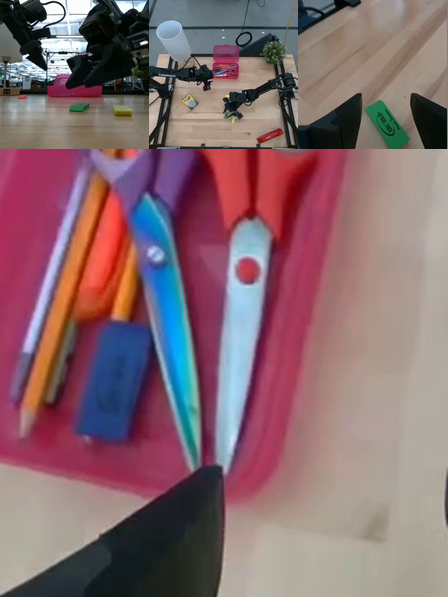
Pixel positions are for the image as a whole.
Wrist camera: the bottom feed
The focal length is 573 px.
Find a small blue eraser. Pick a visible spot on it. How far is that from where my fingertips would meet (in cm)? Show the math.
Where the fingertips would meet: at (339, 493), depth: about 11.0 cm
Small blue eraser: at (110, 381), depth: about 22.8 cm
Forward = object depth - fingertip depth = 22.8 - 11.0 = 11.8 cm
Right of the fingertips: about -8.1 cm
Down from the fingertips: about -2.4 cm
Distance = sqrt(forward^2 + right^2 + down^2) = sqrt(11.8^2 + (-8.1)^2 + (-2.4)^2) = 14.5 cm
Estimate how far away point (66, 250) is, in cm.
25.2
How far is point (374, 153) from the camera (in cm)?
23.7
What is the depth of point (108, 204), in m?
0.248
